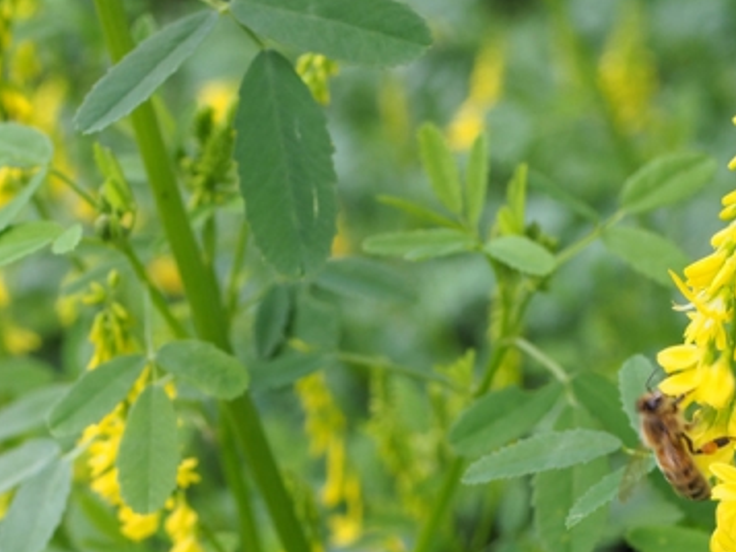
### Jaw opening for the green leaf at x=285, y=167?
0.012 metres

### How long is the green leaf at x=285, y=167, as best you can tell?
a: 0.029 metres b: 0.015 metres c: 0.054 metres
a: 0.029 metres

